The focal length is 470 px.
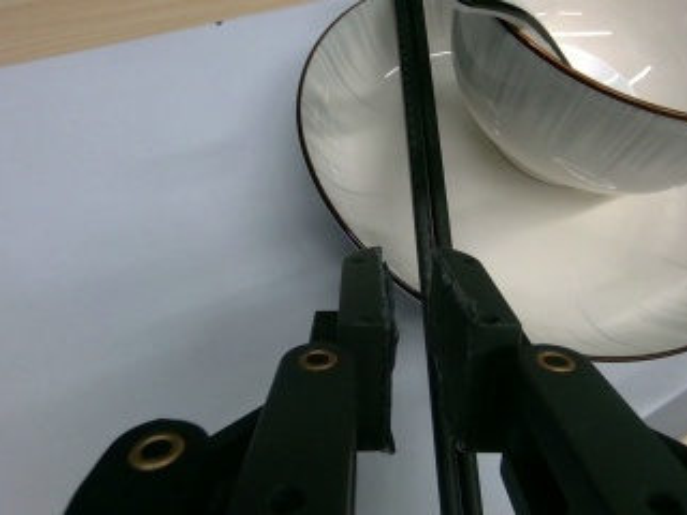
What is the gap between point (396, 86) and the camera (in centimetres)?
19.9

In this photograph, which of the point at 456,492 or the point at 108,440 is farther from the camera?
the point at 108,440

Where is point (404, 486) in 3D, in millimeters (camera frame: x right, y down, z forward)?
(18, 69, 138)

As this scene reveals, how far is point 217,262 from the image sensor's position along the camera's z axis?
16.8 centimetres

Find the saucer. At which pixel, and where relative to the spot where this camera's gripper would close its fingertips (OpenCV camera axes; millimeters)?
[361, 129], offset (-8, -58, 73)

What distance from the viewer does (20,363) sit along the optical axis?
15.0 centimetres

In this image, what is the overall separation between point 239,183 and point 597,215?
5.56 inches

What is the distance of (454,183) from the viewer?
181 millimetres

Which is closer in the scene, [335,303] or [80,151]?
[335,303]

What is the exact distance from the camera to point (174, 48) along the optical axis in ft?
0.709

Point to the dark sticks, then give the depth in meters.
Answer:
(424, 183), 0.128 meters

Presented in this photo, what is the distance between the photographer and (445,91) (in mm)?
204

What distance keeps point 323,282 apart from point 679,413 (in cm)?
13.0

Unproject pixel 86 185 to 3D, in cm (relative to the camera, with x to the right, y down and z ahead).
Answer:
(-9.7, -2.7, 18.0)

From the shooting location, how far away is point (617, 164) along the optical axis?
5.12 inches

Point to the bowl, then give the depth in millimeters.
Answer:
(642, 119), 114 millimeters

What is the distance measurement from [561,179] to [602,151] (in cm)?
2.3

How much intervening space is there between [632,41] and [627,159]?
0.085 meters

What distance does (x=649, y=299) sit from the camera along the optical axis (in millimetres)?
157
